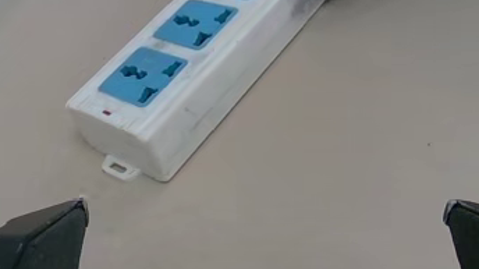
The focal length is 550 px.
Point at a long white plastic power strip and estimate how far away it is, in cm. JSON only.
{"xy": [155, 101], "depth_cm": 25.2}
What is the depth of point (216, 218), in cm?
24.3
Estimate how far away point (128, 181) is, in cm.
26.9
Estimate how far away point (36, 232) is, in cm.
8.1
